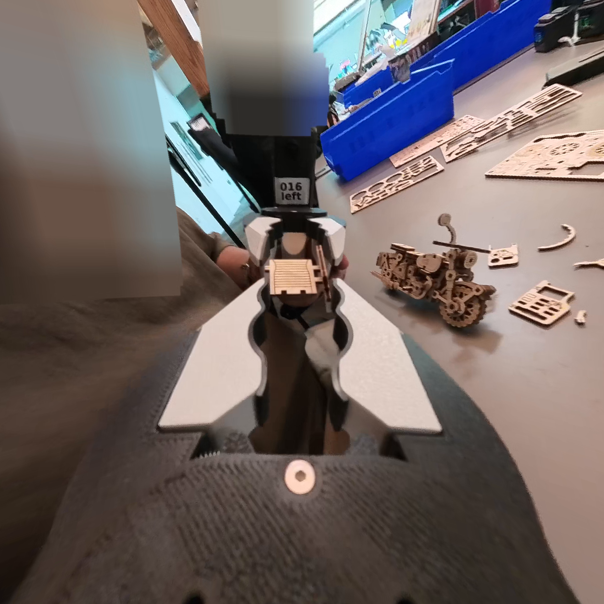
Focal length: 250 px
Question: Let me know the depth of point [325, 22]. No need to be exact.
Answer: 452 centimeters from the camera.

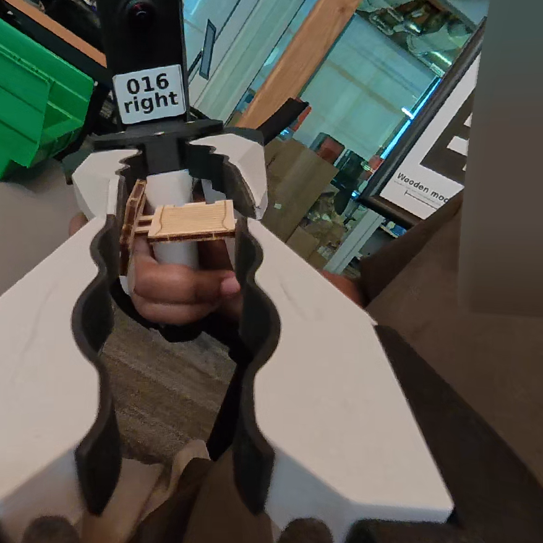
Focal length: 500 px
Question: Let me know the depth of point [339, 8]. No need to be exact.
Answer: 265 centimeters from the camera.

